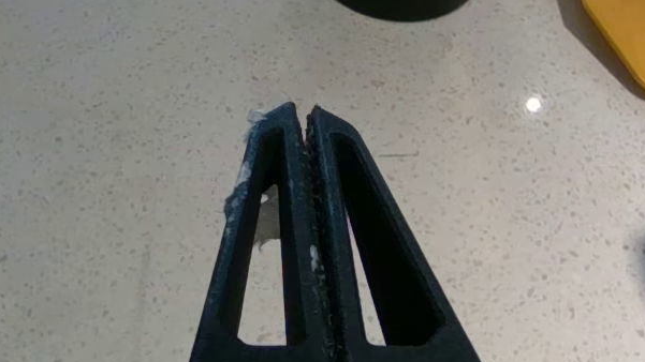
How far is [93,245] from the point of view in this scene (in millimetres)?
410

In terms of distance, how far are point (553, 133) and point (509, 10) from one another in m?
0.118

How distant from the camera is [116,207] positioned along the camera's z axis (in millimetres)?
425

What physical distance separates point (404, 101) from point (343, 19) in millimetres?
86

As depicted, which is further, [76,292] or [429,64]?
[429,64]

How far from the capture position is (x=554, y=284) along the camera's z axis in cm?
43.2

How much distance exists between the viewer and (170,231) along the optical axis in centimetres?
42.0

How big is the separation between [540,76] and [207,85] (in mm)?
241

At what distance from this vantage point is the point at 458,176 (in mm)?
465

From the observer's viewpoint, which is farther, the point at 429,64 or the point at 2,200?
the point at 429,64

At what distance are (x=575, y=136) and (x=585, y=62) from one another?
0.235ft

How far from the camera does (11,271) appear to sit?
0.395m

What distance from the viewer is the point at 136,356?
14.95 inches

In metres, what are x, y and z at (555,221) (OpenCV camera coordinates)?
(0.144, 0.025, 0.455)

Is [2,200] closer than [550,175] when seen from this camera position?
Yes

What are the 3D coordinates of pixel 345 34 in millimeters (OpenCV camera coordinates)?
(14, -111, 521)

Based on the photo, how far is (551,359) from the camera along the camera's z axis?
40.8 centimetres

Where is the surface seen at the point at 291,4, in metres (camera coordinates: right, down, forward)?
(-0.027, -0.138, 0.532)

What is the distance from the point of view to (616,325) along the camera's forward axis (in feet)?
1.387

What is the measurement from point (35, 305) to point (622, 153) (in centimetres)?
39.3

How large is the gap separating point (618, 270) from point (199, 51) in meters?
0.314
